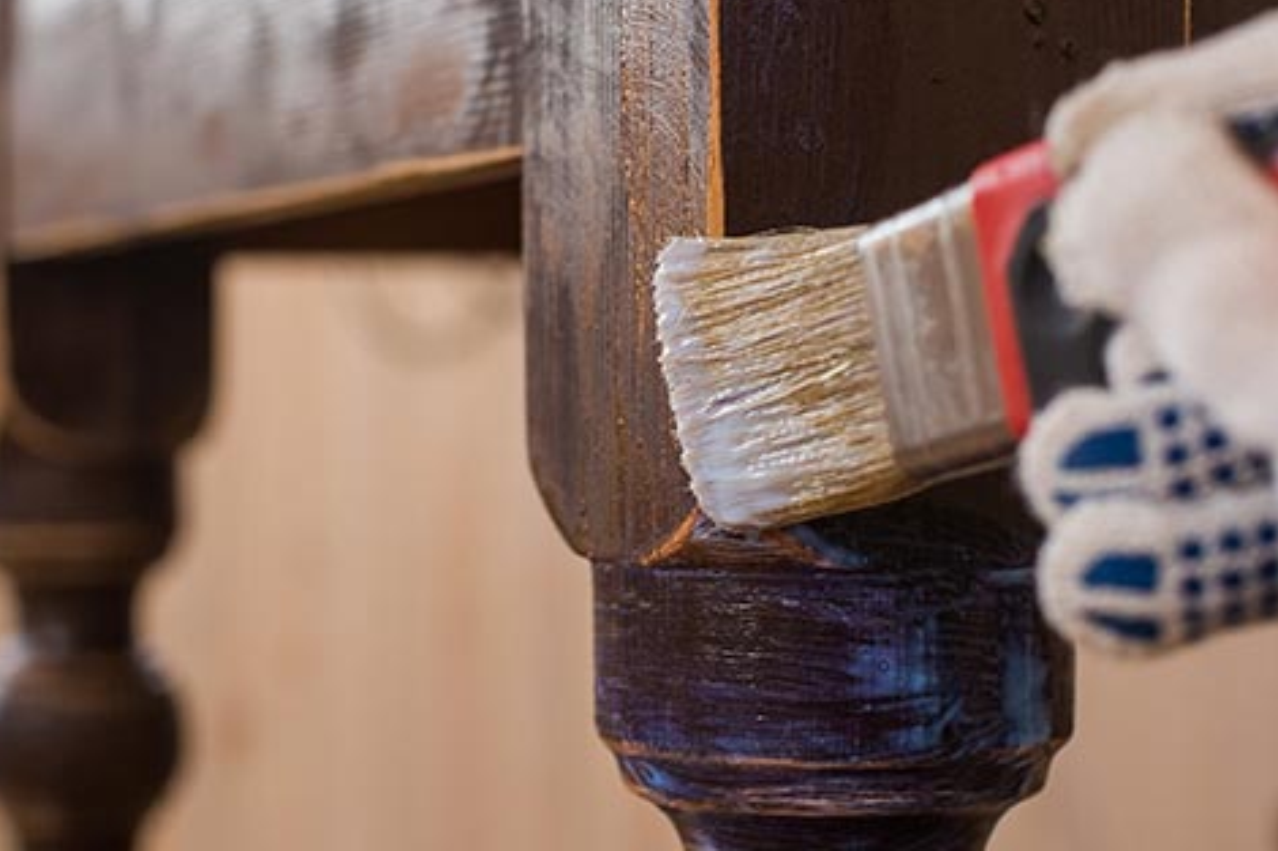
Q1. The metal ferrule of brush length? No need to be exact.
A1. Maybe 5 cm.

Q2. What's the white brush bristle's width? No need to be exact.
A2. About 5 cm across.

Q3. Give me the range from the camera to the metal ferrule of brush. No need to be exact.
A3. Close to 59 cm.

